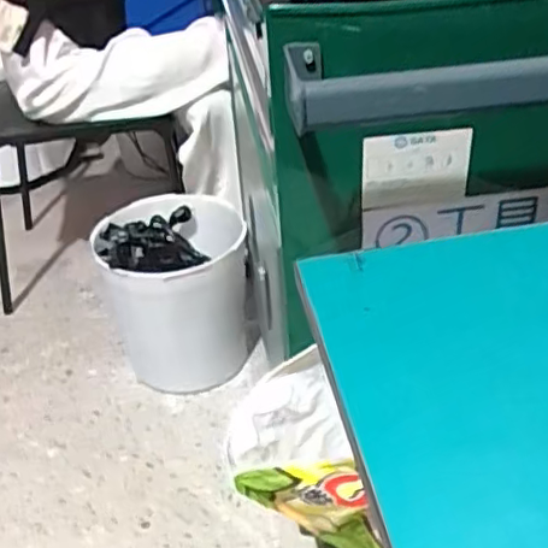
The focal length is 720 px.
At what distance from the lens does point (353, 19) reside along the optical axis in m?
0.605

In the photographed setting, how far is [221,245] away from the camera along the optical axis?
1493mm

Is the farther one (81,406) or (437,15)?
(81,406)

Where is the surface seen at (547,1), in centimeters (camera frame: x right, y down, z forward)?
(22.5, -22.3, 59.4)

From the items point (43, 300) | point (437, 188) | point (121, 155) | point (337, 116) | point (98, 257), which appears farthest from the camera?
point (121, 155)

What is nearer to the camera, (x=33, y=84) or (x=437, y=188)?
(x=437, y=188)

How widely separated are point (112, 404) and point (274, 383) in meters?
0.725

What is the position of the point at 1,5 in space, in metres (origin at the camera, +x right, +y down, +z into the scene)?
(-0.507, -0.500, 1.356)

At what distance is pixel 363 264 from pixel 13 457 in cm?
107.2

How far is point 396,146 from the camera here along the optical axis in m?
0.661

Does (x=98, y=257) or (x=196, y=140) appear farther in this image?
(x=196, y=140)

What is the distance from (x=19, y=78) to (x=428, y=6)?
111.1 centimetres

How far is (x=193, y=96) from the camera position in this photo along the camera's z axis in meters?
1.470

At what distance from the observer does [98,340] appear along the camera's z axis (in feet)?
5.228

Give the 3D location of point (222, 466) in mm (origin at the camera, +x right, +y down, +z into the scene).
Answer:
(-93, 345, 1296)

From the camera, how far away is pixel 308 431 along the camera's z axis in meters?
0.833

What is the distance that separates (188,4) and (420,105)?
196.0cm

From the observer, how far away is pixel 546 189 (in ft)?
2.358

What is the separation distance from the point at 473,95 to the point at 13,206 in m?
1.746

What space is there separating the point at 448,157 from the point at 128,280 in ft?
2.460

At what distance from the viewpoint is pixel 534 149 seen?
0.669 meters

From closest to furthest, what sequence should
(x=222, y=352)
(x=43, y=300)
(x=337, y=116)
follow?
(x=337, y=116), (x=222, y=352), (x=43, y=300)

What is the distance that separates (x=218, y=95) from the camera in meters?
1.447
